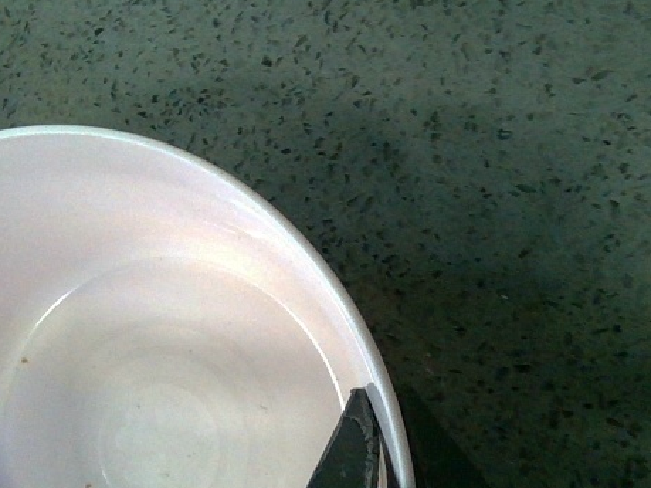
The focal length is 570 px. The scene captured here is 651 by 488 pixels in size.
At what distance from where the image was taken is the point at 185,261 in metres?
0.13

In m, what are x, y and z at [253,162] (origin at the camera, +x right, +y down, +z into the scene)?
(-0.018, -0.020, 0.145)

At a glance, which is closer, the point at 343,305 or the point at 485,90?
the point at 343,305

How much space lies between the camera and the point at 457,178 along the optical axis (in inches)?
5.15

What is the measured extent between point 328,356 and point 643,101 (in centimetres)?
9.0

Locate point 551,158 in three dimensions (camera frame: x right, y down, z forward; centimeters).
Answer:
(5.1, -1.9, 12.6)

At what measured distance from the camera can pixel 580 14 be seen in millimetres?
134

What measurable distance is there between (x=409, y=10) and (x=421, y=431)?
10.8cm

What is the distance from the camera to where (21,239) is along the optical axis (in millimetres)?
126

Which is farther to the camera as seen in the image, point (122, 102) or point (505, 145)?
point (122, 102)

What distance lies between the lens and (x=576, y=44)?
13.2 centimetres

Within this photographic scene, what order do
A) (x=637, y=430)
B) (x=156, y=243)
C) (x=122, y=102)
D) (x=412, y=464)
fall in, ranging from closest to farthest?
(x=412, y=464)
(x=637, y=430)
(x=156, y=243)
(x=122, y=102)

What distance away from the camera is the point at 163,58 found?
0.530ft

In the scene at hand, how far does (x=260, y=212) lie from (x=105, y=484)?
84 millimetres

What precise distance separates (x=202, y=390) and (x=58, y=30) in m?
0.12

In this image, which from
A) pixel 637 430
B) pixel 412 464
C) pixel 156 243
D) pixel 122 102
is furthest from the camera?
pixel 122 102

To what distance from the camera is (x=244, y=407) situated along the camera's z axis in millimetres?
123

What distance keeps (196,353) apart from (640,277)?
97mm

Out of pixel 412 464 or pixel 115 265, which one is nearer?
pixel 412 464

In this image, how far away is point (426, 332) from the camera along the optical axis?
0.403 ft

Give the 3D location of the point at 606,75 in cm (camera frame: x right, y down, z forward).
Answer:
(6.4, -3.8, 12.8)

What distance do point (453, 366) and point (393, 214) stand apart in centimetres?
3.7

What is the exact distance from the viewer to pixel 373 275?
12.9 centimetres
